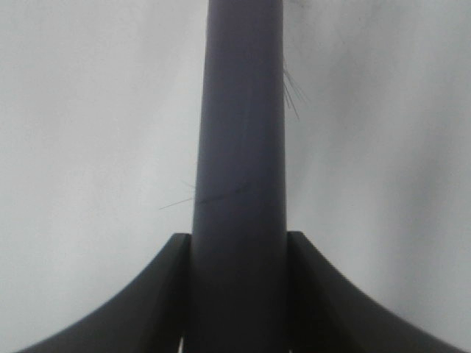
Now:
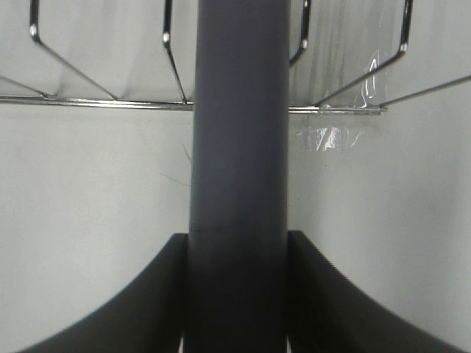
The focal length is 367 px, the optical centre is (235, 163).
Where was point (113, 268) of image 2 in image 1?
[188, 86]
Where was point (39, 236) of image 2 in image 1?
[133, 52]
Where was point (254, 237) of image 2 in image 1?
moved
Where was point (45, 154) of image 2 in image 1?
out of view
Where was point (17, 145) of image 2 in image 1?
out of view
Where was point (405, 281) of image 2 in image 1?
[415, 127]
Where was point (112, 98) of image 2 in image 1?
out of view
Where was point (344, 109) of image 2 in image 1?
out of view
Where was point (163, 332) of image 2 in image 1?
on the gripper
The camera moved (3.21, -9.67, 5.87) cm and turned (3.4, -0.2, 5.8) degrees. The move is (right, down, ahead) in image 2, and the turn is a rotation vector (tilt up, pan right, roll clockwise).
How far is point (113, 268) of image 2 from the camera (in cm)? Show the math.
Match in image 1: (188, 86)
Lens distortion: small
Corrected for the turn = (188, 86) rotated by (-3.4, 0.2, -5.8) degrees = (183, 113)
Disparity in y = 113 − 268 = -155 px
Pixels from centre = 113 − 163 = -50 px
Depth = (focal length × move down − pixels from centre × move ahead) / disparity = (367 × (-9.67) − (-50) × 5.87) / (-155) = (-3548.89 − (-293.5)) / (-155) = -3255.39 / (-155) = 21.0 cm
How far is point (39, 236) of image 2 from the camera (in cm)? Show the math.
Match in image 1: (133, 52)
Lens distortion: small
Corrected for the turn = (133, 52) rotated by (-3.4, 0.2, -5.8) degrees = (126, 86)
Disparity in y = 86 − 236 = -150 px
Pixels from centre = 86 − 163 = -77 px
Depth = (focal length × move down − pixels from centre × move ahead) / disparity = (367 × (-9.67) − (-77) × 5.87) / (-150) = (-3548.89 − (-451.99)) / (-150) = -3096.9 / (-150) = 20.6 cm
